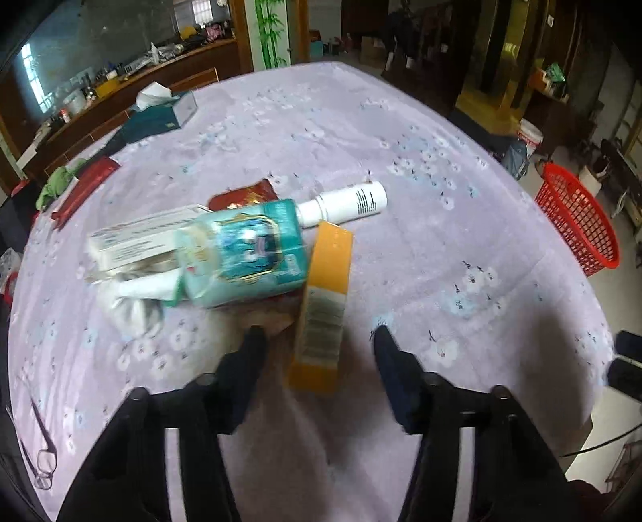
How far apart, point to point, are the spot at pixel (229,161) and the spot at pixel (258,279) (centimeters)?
21.3 centimeters
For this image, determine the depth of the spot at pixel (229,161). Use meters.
0.278 meters
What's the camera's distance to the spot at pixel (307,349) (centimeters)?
11.8 centimeters
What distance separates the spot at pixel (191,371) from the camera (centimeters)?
15.8 centimeters
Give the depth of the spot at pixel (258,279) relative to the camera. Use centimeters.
13.8 centimeters
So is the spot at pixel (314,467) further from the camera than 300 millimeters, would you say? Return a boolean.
False
